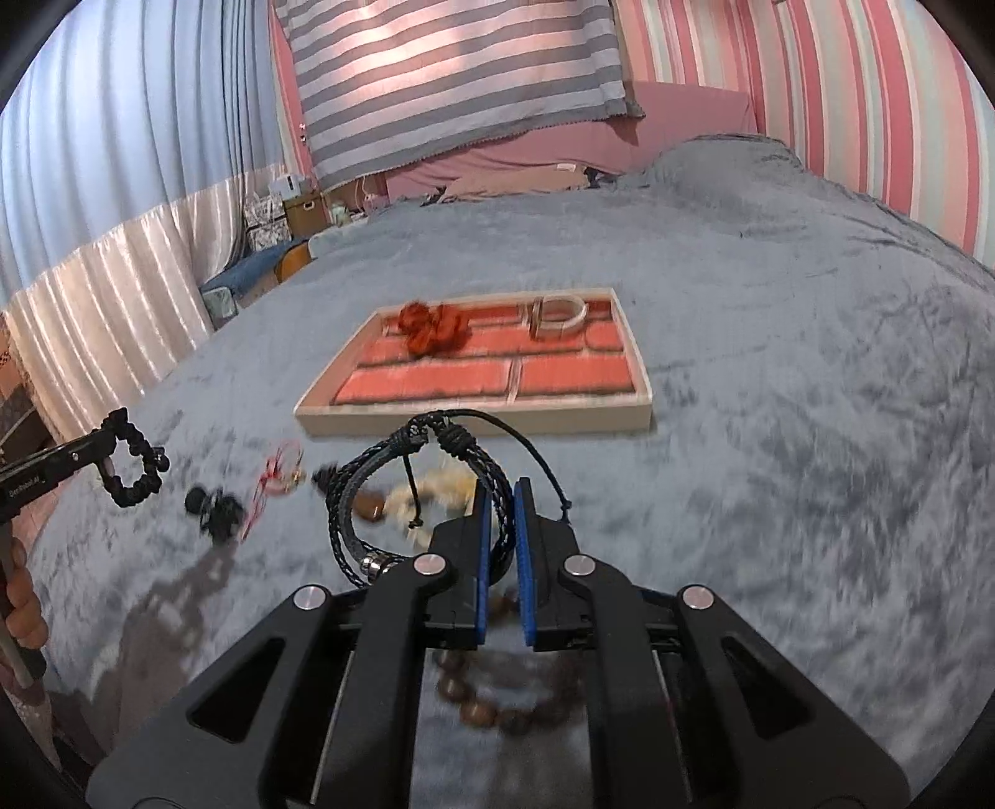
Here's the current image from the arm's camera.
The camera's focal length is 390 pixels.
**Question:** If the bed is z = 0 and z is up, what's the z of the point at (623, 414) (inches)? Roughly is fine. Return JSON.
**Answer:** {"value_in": 1}

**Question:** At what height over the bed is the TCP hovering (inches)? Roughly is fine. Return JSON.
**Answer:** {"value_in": 5}

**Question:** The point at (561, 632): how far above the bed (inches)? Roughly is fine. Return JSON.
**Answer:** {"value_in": 6}

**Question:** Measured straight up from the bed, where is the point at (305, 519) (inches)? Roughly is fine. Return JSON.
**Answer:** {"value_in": 0}

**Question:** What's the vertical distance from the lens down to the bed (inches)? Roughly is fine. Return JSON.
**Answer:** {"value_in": 9}

